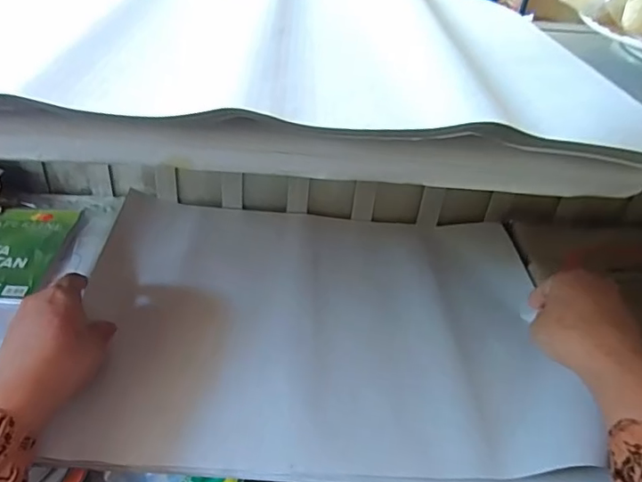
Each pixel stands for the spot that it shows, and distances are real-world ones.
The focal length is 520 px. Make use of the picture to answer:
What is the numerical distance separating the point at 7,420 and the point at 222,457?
14.5cm

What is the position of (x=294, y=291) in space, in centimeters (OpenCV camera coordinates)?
(-2.8, 5.1, 51.8)

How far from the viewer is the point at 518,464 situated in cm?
37.5

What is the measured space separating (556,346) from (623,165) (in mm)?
173

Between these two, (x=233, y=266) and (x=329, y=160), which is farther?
(x=233, y=266)

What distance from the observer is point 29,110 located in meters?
0.26

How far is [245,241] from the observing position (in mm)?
582

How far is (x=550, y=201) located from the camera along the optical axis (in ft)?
2.12

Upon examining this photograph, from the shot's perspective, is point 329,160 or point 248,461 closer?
point 329,160

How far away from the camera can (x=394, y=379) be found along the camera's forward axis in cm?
43.8

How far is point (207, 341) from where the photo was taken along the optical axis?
0.46 metres

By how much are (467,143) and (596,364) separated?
212mm

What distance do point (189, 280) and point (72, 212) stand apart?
18.5 cm

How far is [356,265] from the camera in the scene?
55.6cm

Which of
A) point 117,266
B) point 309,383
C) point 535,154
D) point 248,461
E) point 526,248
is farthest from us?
point 526,248

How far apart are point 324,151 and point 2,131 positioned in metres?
0.18

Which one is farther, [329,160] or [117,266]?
[117,266]

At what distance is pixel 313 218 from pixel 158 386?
0.948 ft

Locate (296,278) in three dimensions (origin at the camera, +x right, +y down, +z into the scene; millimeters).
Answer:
(-26, 39, 533)

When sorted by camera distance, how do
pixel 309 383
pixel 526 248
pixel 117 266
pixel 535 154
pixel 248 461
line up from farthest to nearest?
pixel 526 248
pixel 117 266
pixel 309 383
pixel 248 461
pixel 535 154

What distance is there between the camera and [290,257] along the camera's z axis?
56.0cm

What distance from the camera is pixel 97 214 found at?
590 millimetres

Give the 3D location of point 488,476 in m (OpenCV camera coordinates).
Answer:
(0.116, 0.165, 0.372)
